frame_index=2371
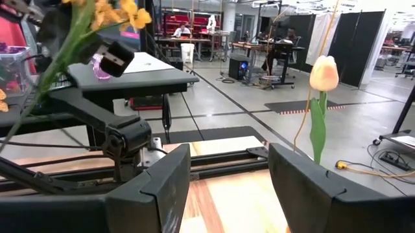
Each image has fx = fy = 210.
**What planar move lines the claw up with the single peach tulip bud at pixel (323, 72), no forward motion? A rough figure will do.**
Right by 13 centimetres, up by 2 centimetres.

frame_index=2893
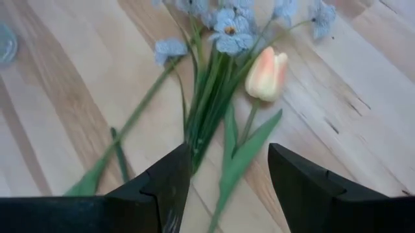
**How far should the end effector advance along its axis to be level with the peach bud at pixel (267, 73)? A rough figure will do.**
9 centimetres.

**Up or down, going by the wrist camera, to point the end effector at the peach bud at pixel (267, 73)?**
Up.

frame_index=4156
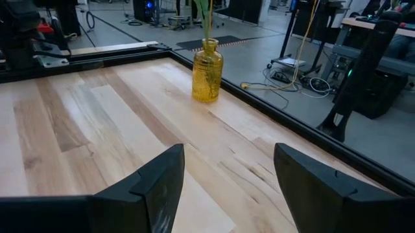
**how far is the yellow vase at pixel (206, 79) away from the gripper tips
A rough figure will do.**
35 centimetres.

